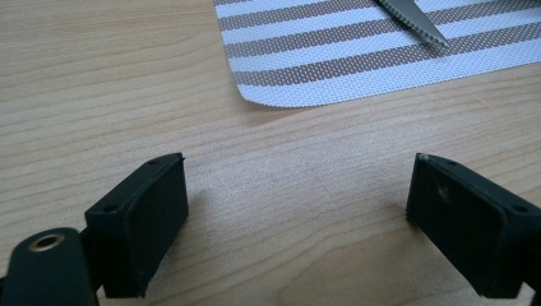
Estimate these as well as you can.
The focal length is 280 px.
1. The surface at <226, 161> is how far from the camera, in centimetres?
Around 11.1 cm
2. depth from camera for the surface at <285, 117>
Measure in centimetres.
Around 12.1 cm
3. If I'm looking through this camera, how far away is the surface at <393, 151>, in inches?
Around 4.5 in
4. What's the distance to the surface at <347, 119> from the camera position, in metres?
Around 0.121 m
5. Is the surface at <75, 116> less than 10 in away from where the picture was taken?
Yes
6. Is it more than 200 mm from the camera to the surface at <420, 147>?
No
